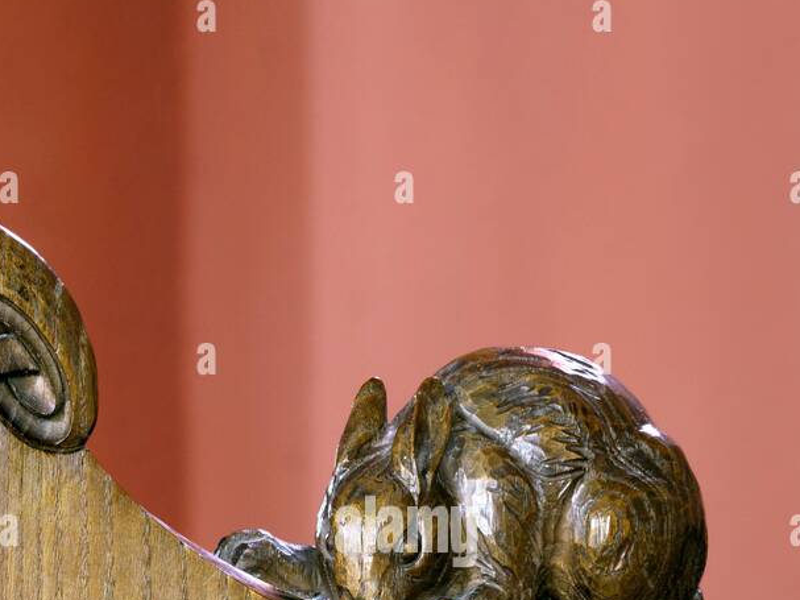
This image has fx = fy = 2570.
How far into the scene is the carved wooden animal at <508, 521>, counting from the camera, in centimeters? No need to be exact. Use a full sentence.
The camera is separated from the carved wooden animal at <508, 521> by 85 cm.
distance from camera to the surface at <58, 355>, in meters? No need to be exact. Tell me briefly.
The depth of the surface at <58, 355> is 0.77 m.
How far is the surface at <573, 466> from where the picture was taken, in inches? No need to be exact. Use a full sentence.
The camera is separated from the surface at <573, 466> by 34 in.
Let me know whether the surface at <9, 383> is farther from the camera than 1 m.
no
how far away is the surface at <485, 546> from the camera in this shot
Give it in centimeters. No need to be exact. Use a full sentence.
From the lens, the surface at <485, 546> is about 85 cm away.
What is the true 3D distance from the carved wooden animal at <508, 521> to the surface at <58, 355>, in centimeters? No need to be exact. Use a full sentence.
The surface at <58, 355> lies at a distance from the carved wooden animal at <508, 521> of about 17 cm.
